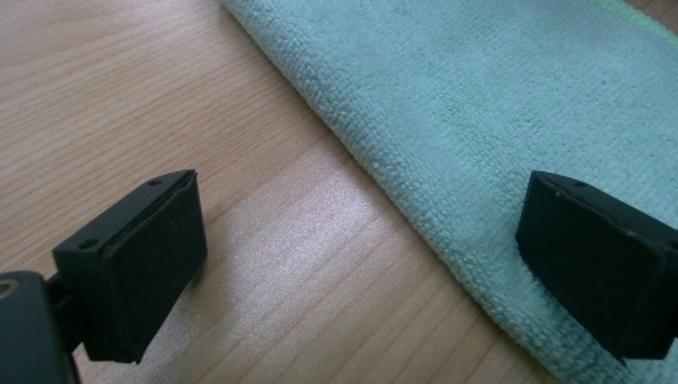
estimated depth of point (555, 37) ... 126 mm.
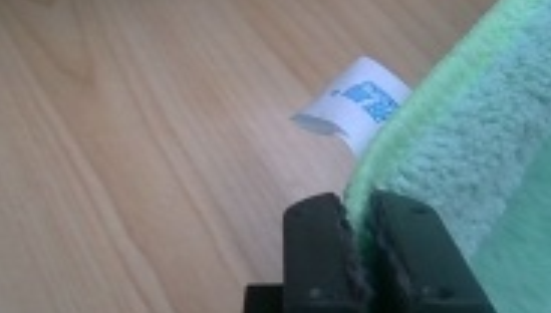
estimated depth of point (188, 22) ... 219 mm.
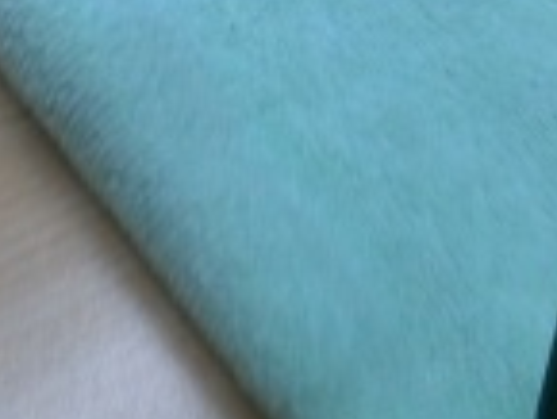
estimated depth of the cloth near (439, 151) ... 156 mm.
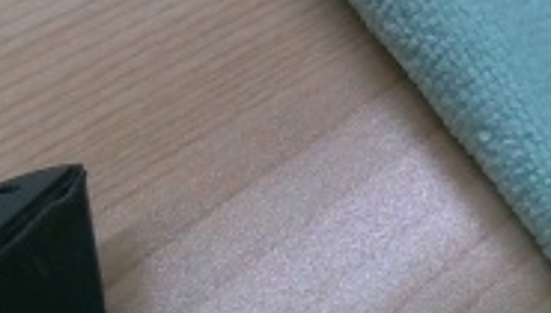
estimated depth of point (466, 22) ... 102 mm.
